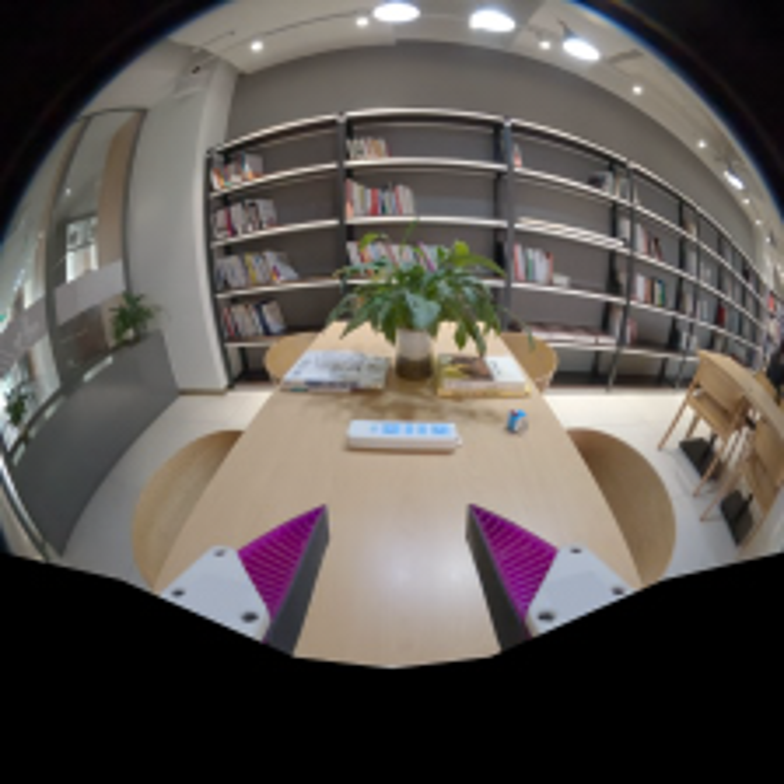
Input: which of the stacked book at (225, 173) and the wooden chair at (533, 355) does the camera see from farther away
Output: The stacked book
